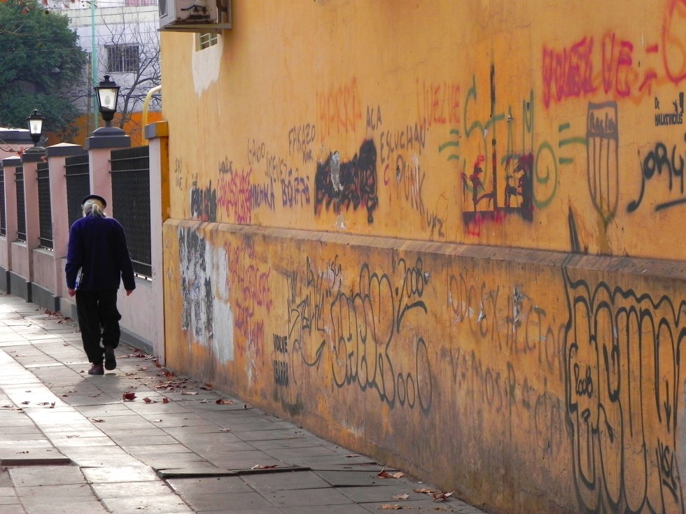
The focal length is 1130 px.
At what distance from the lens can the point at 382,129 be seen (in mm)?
7020

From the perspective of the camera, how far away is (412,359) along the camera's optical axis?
6637 millimetres

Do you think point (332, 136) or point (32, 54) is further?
point (32, 54)

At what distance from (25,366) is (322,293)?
17.6 feet

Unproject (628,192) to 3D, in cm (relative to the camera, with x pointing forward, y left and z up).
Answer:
(464, -118, 27)

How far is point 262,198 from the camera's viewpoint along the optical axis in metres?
9.23

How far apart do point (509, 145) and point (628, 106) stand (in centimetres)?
102

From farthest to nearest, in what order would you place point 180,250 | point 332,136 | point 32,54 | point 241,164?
1. point 32,54
2. point 180,250
3. point 241,164
4. point 332,136

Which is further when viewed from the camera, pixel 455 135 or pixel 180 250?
pixel 180 250

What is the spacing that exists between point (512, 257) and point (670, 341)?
129 centimetres

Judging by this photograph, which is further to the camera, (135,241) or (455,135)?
(135,241)

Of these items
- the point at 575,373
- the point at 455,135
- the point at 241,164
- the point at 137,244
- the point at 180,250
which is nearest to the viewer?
the point at 575,373

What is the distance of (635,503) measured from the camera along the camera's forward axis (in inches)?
181

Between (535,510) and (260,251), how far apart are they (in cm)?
428

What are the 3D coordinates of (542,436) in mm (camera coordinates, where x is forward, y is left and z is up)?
(5305, -938, -844)

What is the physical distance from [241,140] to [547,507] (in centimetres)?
526

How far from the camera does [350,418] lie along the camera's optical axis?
7.57 meters

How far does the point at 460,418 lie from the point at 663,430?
5.99 feet

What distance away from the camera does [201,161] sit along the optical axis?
10836 millimetres

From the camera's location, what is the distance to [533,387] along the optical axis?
5.38 metres

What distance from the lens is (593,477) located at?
4902 mm

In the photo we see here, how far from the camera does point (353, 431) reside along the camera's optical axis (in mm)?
7520

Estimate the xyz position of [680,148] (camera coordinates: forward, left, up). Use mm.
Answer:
(4297, -1287, 414)
